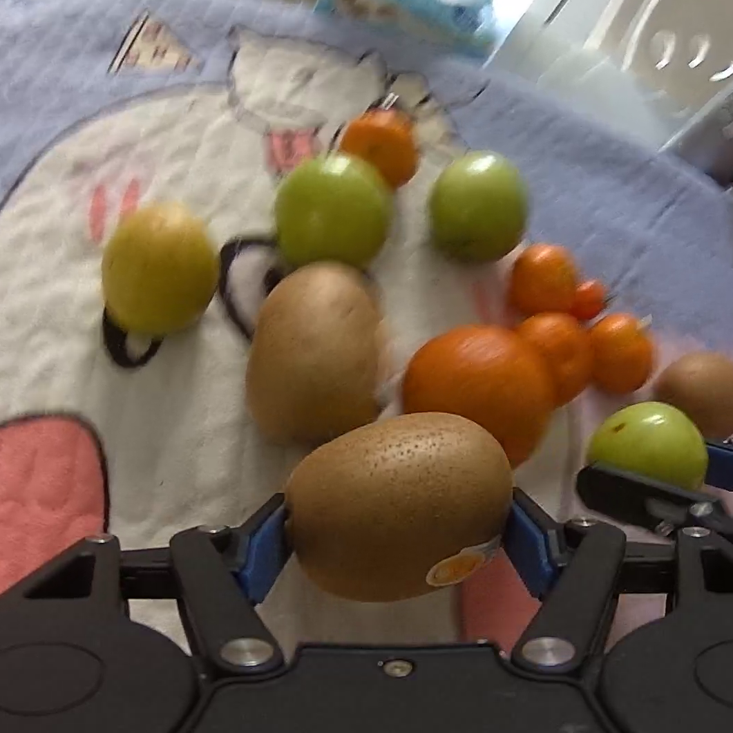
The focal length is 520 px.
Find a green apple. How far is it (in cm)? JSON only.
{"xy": [334, 205], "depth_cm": 18.4}
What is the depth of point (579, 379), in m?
0.22
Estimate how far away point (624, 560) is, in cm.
8.9
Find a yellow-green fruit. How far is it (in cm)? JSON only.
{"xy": [162, 255], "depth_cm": 15.2}
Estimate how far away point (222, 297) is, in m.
0.19
